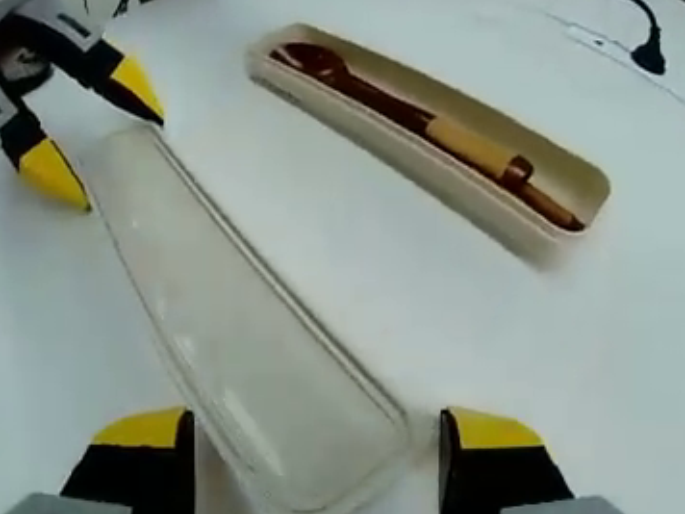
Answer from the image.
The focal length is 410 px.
(1) I need to know which of the point at x=137, y=391 and the point at x=66, y=193 is farther from the camera.
Solution: point at x=66, y=193
(2) Determine the distance from the point at x=651, y=243 to the point at x=66, y=193. Use m. Leave out the unit.
Solution: 0.307
(3) What distance separates the point at x=574, y=243 from the camera? Use m. Leave out the unit.
Solution: 0.167
(4) Please report the distance between the lens and the point at x=79, y=266. Use m. Leave out the unit.
Solution: 0.175
(5) Say the depth of the point at x=422, y=51. Use m. Leave out the unit.
Solution: 0.278
